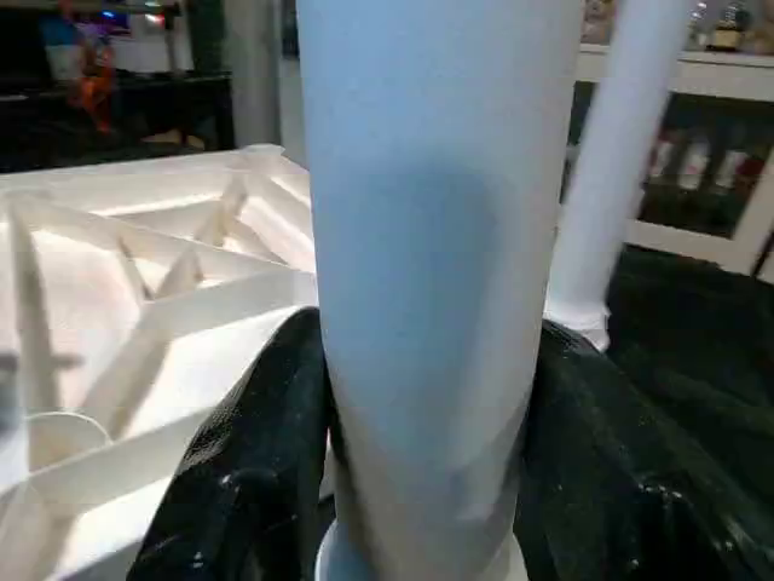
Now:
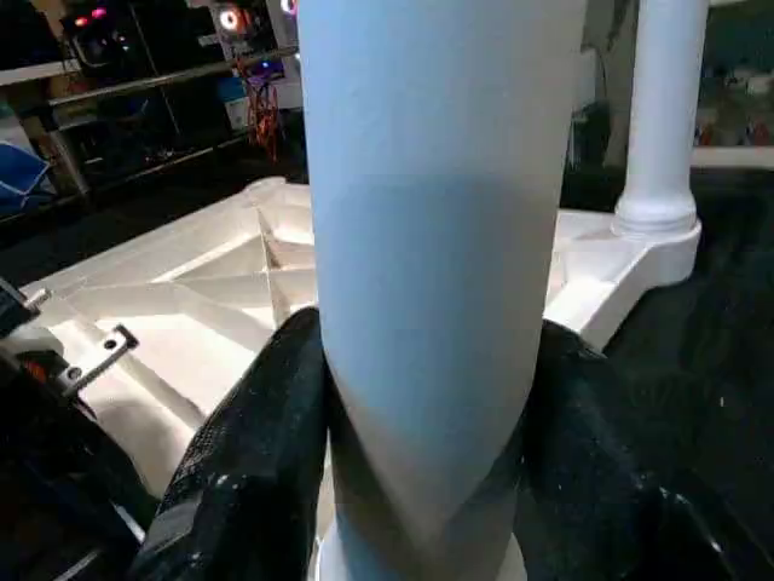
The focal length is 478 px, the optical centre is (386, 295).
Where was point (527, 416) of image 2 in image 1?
on the gripper
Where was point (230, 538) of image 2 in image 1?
on the gripper
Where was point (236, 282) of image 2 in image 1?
[16, 282]
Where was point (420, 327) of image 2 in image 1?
moved
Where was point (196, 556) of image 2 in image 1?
on the gripper
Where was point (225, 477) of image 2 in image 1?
on the gripper
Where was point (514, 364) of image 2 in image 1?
on the gripper
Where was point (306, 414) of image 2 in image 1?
on the gripper
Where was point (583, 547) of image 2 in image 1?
on the gripper
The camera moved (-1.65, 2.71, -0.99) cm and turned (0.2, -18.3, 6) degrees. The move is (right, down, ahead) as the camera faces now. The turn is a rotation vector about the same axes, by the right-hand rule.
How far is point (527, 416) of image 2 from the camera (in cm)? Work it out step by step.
Match in image 1: it moves with the camera, so can't triangulate
Depth ≈ 7.5 cm
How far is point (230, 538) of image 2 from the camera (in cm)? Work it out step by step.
Match in image 1: it moves with the camera, so can't triangulate
Depth ≈ 4.6 cm
